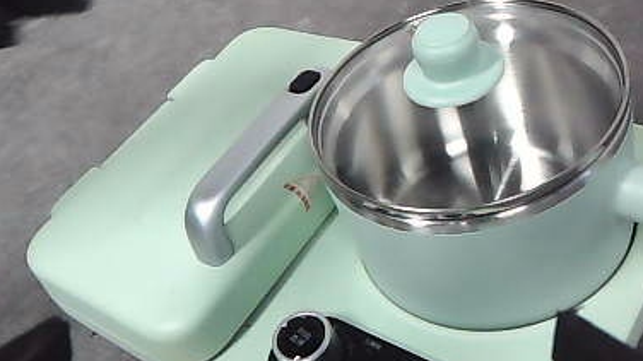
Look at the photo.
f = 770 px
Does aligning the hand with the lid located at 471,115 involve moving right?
Yes
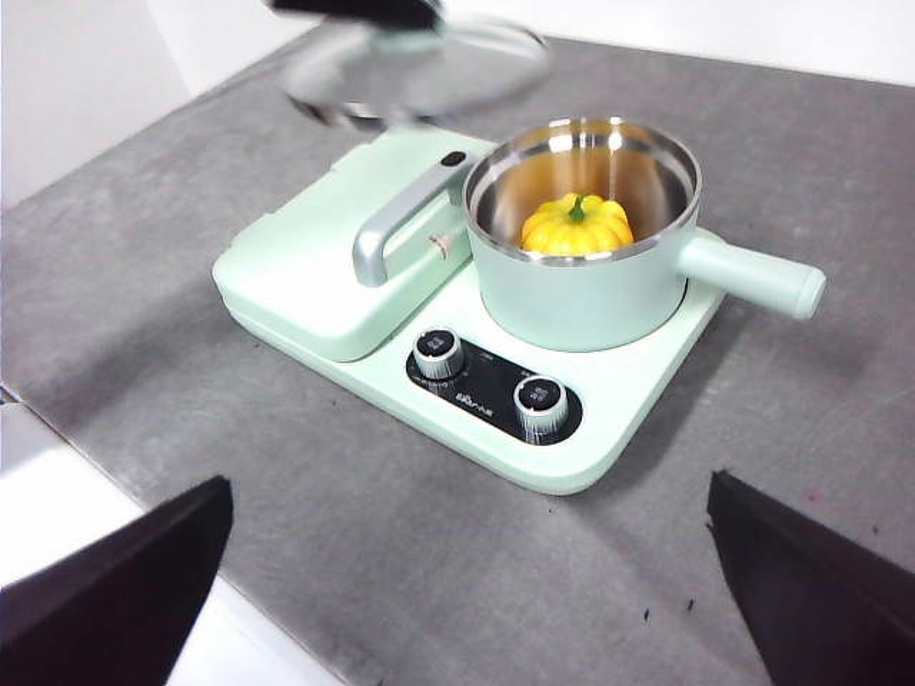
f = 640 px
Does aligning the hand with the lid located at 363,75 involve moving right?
No
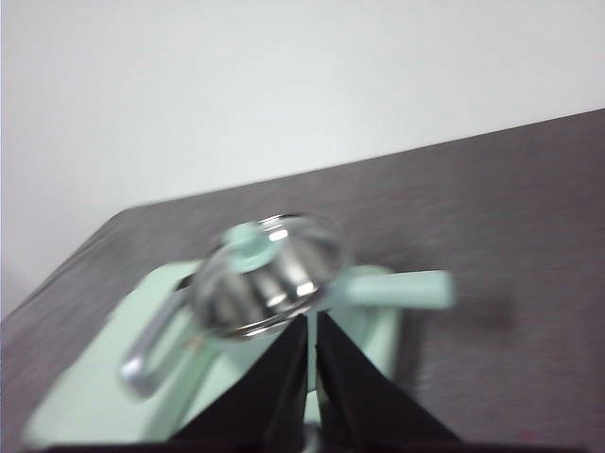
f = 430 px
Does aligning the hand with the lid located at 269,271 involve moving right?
No
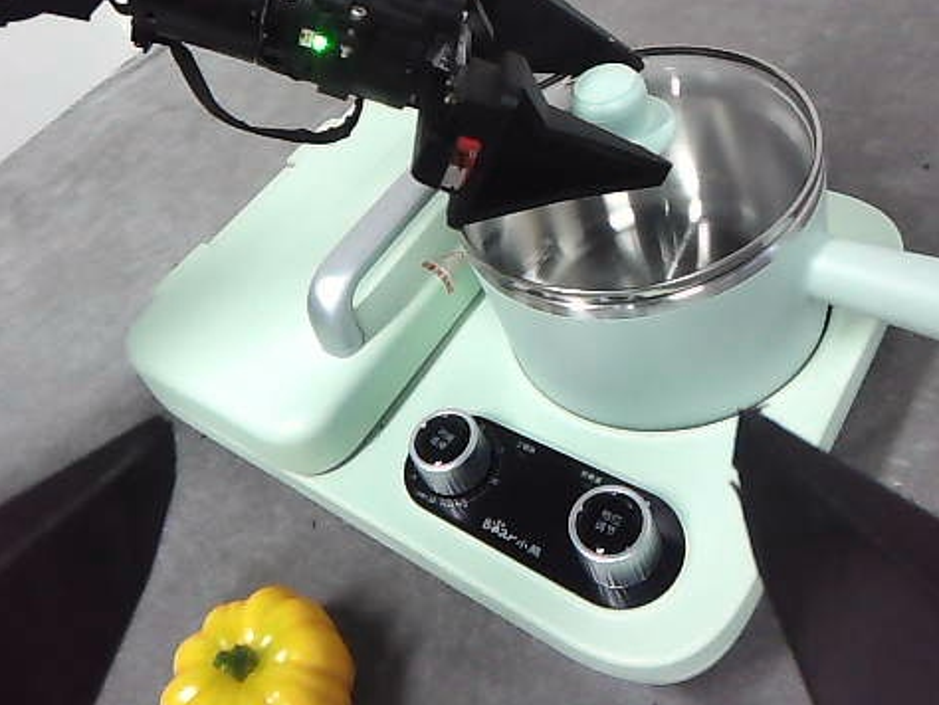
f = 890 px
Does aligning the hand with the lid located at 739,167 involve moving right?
Yes
